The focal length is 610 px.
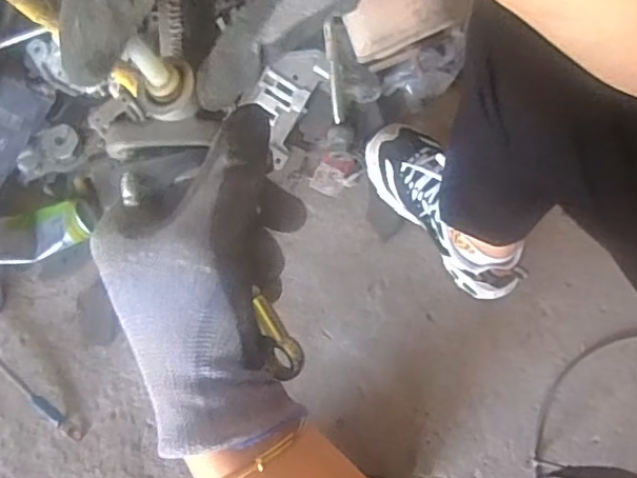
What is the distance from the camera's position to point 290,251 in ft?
2.73

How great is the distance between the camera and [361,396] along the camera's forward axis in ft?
2.61

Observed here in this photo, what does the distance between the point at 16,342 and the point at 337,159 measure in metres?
0.49

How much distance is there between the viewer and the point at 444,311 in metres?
0.82

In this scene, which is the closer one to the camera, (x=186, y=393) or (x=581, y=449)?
(x=186, y=393)

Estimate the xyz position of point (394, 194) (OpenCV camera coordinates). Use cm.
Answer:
(9.8, -5.6, 80.8)

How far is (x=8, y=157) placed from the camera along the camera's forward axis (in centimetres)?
77.0

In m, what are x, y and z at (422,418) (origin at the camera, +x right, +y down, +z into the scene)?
(0.137, 0.238, 0.794)

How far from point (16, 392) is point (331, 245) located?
0.45 meters

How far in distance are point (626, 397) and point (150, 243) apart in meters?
0.76

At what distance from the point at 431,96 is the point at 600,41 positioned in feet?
1.85

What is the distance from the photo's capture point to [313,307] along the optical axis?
0.82 metres

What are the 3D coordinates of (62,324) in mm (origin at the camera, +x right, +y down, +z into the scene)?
(-339, 115, 787)

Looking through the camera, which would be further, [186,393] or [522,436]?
[522,436]

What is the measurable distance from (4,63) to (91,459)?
1.702ft

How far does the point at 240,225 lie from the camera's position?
0.774 feet

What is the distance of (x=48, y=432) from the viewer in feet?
2.47

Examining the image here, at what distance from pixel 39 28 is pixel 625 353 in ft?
2.86

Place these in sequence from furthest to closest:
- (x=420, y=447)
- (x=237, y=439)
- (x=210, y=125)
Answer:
(x=420, y=447)
(x=210, y=125)
(x=237, y=439)

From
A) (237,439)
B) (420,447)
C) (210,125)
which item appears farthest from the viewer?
(420,447)

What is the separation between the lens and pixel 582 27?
0.30 meters

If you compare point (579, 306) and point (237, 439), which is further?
point (579, 306)

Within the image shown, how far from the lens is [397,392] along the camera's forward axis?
0.80 meters
